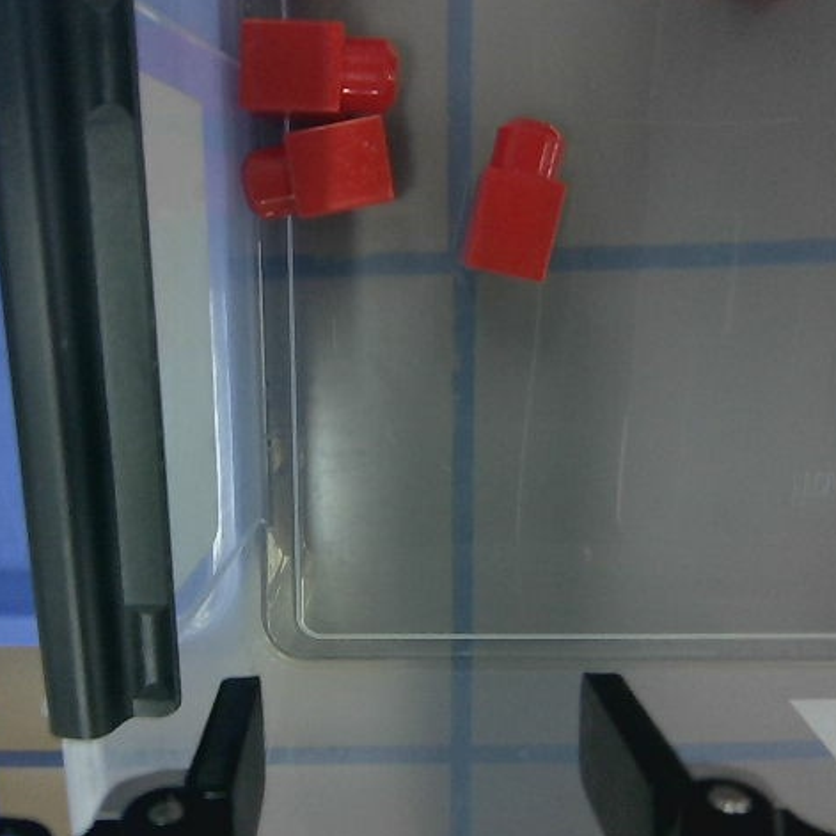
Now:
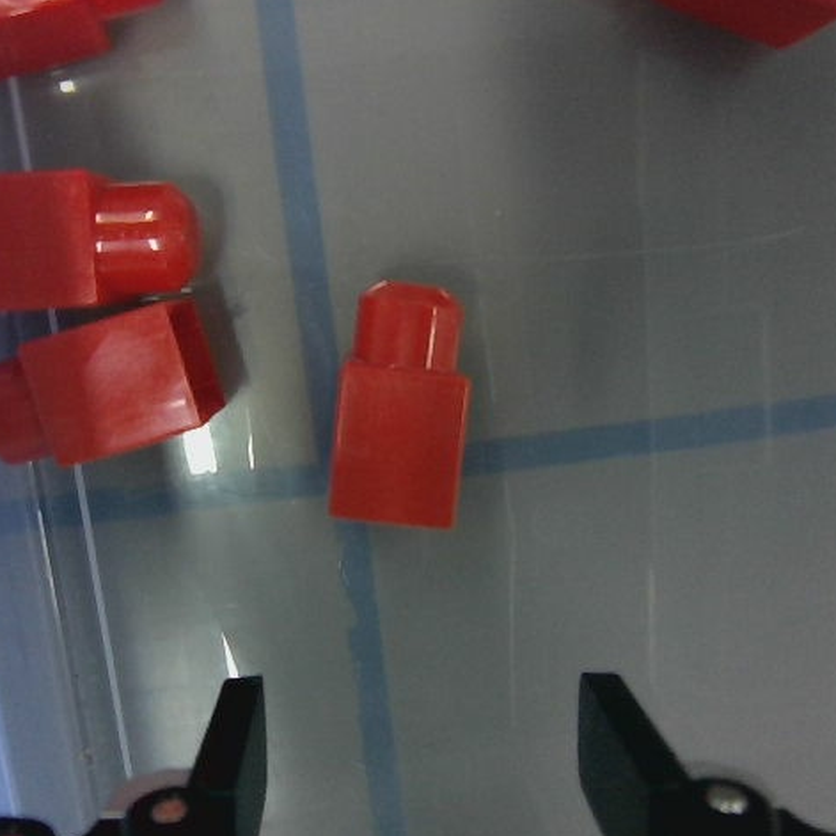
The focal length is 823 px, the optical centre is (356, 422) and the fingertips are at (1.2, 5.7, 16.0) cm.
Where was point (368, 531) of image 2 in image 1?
[475, 301]
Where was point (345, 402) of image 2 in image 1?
[485, 190]
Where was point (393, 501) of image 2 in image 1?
[508, 258]
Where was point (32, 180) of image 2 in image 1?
[310, 27]
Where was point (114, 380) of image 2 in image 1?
[345, 161]
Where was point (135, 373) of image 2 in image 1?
[359, 158]
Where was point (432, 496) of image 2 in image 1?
[532, 258]
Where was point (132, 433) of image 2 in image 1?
[349, 198]
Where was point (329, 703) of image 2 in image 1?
[433, 422]
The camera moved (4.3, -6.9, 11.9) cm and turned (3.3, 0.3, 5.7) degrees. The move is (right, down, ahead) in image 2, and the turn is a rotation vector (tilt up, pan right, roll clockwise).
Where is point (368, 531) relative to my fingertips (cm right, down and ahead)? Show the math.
In image 1: (475, 301)
Lens distortion: small
Corrected for the turn = (475, 301) rotated by (-3.3, -0.3, -5.7) degrees = (460, 338)
Parallax in y = 338 - 531 = -193 px
Pixels from centre = 338 - 422 = -84 px
Depth = (focal length · move down - pixels from centre · move ahead) / parallax = (823 · (-6.9) - (-84) · 11.9) / (-193) = (-5678.7 - (-999.6)) / (-193) = -4679.1 / (-193) = 24.2 cm
Right of the camera = (x - centre x) · depth / focal length = (368 - 356) · 24.2 / 823 = 0.4 cm
Down from the camera = (y - centre y) · depth / focal length = (531 - 422) · 24.2 / 823 = 3.2 cm
From the fingertips = (right, down, depth) - fingertips = (0.4, 3.2, 24.2) - (1.2, 5.7, 16.0) = (-0.8, -2.5, 8.2) cm
Would the fingertips close on that exact spot? no
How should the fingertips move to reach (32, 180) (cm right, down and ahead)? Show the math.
In image 1: (310, 27)
Lens distortion: small
Corrected for the turn = (310, 27) rotated by (-3.3, -0.3, -5.7) degrees = (271, 90)
Parallax in x = 271 - 32 = 239 px
Pixels from centre = 271 - 356 = -85 px
Depth = (focal length · move right - pixels from centre · move ahead) / parallax = (823 · 4.3 - (-85) · 11.9) / 239 = (3538.9 - (-1011.5)) / 239 = 4550.4 / 239 = 19.0 cm
Right of the camera = (x - centre x) · depth / focal length = (32 - 356) · 19.0 / 823 = -7.5 cm
Down from the camera = (y - centre y) · depth / focal length = (180 - 422) · 19.0 / 823 = -5.6 cm
From the fingertips = (right, down, depth) - fingertips = (-7.5, -5.6, 19.0) - (1.2, 5.7, 16.0) = (-8.7, -11.3, 3.0) cm
Would the fingertips close on that exact spot? no
